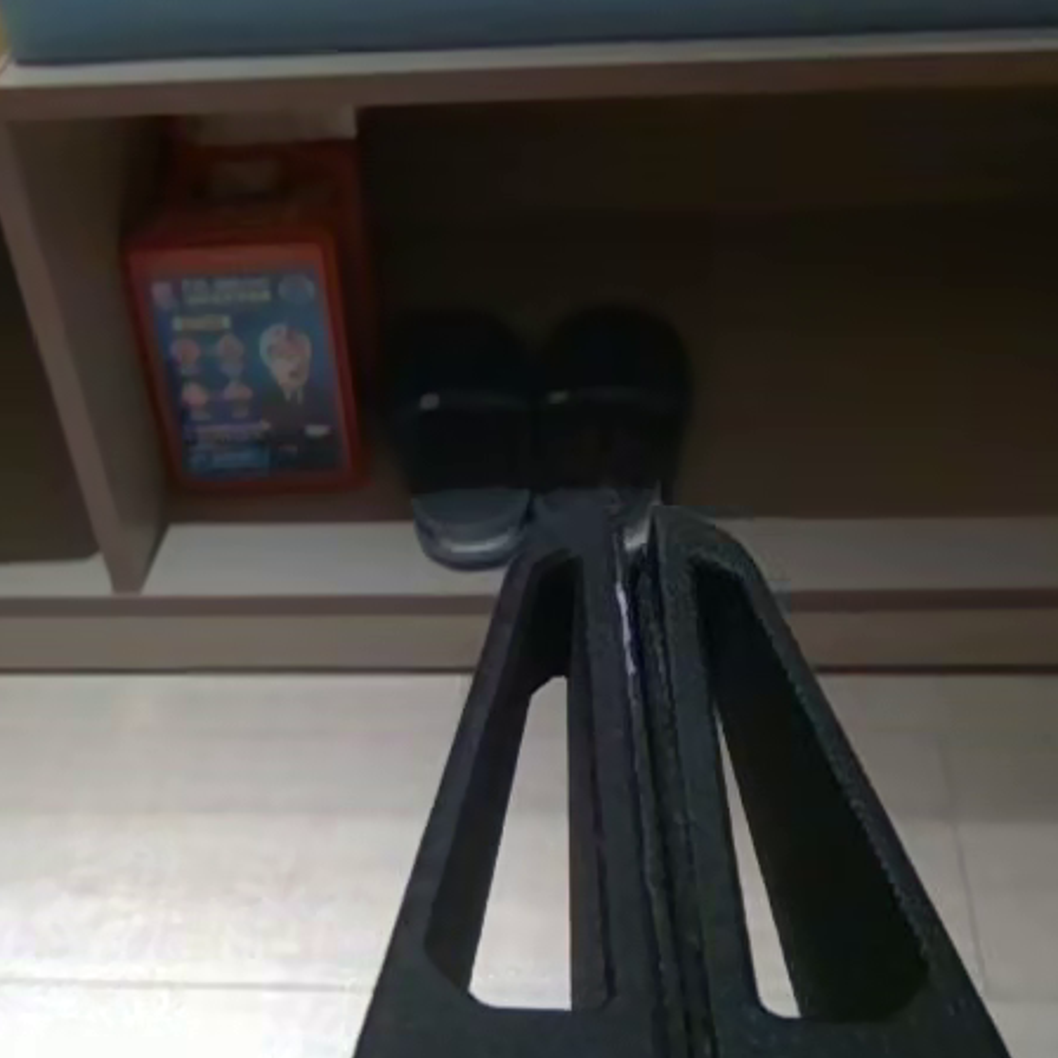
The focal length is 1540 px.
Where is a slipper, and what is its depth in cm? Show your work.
Location: (461, 371)
Edge pixels: (393, 439), (530, 439)
Apparent size = 530 − 393 = 137 px
Physical size ≈ 9.6 cm
Distance from the camera = focal length × physical size / apparent size = 1540 × 9.6 / 137 = 107.9 cm
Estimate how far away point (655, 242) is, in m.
1.303
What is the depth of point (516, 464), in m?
1.055
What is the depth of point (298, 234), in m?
0.981
